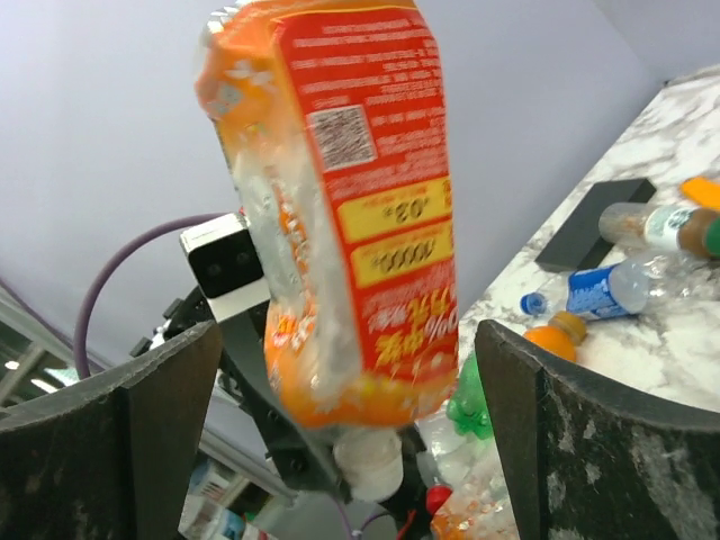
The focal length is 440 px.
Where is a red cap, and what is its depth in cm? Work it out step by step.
Pixel: (439, 494)
Endpoints: (426, 507), (444, 486)
Size in pixels = sqrt((444 - 426)^2 + (507 - 486)^2) = 28 px
Real size ≈ 3.2 cm
Depth = focal length * real size / size in pixels = 440 * 3.2 / 28 = 50.3 cm
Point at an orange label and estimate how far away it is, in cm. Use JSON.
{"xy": [401, 214], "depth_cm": 12.4}
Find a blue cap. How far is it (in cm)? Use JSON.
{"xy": [533, 304], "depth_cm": 61.2}
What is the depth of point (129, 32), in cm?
67.5
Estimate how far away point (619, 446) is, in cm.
6.6
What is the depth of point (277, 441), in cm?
23.9
